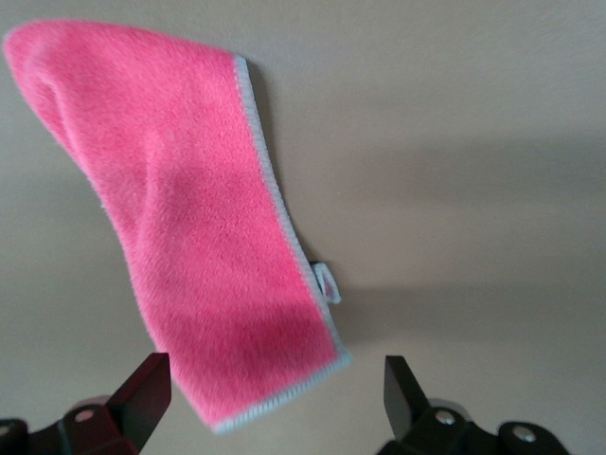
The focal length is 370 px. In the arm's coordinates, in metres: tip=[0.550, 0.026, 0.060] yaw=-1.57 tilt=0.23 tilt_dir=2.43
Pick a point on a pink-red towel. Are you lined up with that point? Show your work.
Pink-red towel: at (152, 111)
Where the gripper would land: (293, 325)
Error right in the picture ≈ -0.069 m
Error up in the picture ≈ 0.109 m
Picture right, in the arm's axes = (cos(yaw), sin(yaw)) = (cos(-1.57), sin(-1.57)) = (0.001, -1.000)
Picture up, in the arm's axes = (-sin(yaw), cos(yaw)) = (1.000, 0.001)
Move = error right × picture right + error up × picture up = -0.069 × (0.001, -1.000) + 0.109 × (1.000, 0.001) = (0.109, 0.069) m
New position = tip + move = (0.550, 0.026) + (0.109, 0.069) = (0.659, 0.095) m
Length of the move = √(0.109² + 0.069²) = 0.129 m
Lined up (within 0.02 m)? 0.129 ≥ 0.02, so no
